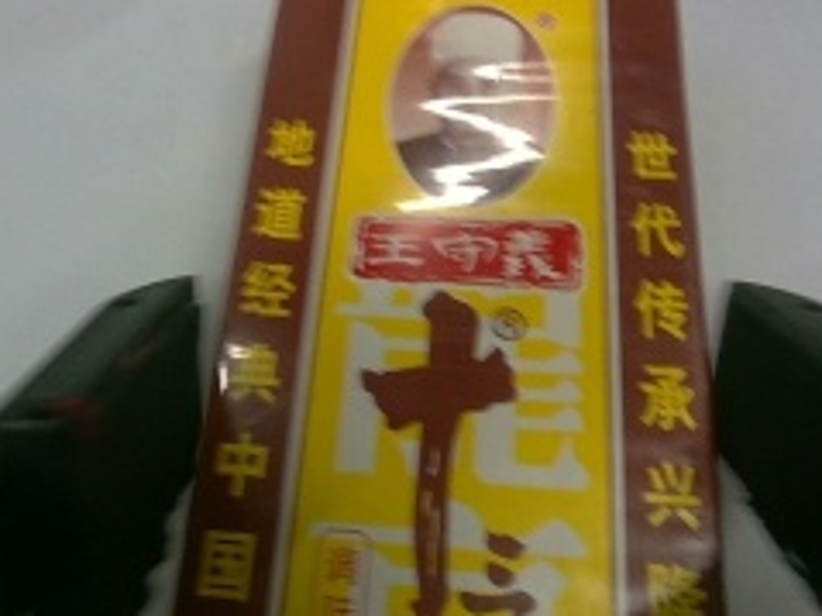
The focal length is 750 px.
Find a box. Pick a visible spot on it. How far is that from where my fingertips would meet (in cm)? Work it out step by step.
Where the fingertips would meet: pixel (452, 353), depth ≈ 11.4 cm
Box: pixel (452, 555), depth ≈ 8.0 cm
Forward = object depth − fingertip depth = 8.0 − 11.4 = -3.4 cm
Right of the fingertips ≈ -0.3 cm
Down from the fingertips ≈ 1.9 cm
Straight-line distance = √(forward² + right² + down²) = √((-3.4)² + (-0.3)² + 1.9²) = 3.9 cm
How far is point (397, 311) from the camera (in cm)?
9.1
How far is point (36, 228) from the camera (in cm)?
12.6
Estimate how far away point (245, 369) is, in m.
0.089
